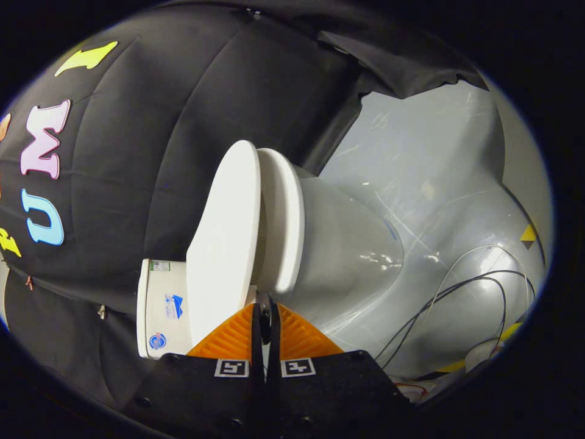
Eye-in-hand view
[request] What's the depth to the spot at pixel (334,139)? I need it in mm. Format: JSON
[reply] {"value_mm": 815}
[request] Where along the depth axis is the glossy grey floor located at (419,164), counting from the camera? I need it in mm. Format: JSON
[reply] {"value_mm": 473}
[request] So how far away from us is the tank located at (162,305) in this picture? I need it in mm. Format: JSON
[reply] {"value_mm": 413}
[request] What distance is the spot at pixel (422,205) from the camera at? I need it in mm. Format: JSON
[reply] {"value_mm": 444}
[request] Which sits further from the lens, the spot at pixel (310,96) or the black cloth wall located at (163,152)? Format: JSON
[reply] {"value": "spot at pixel (310,96)"}
[request] Estimate the camera's range to the spot at pixel (392,98). I need it in mm. Format: JSON
[reply] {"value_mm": 570}
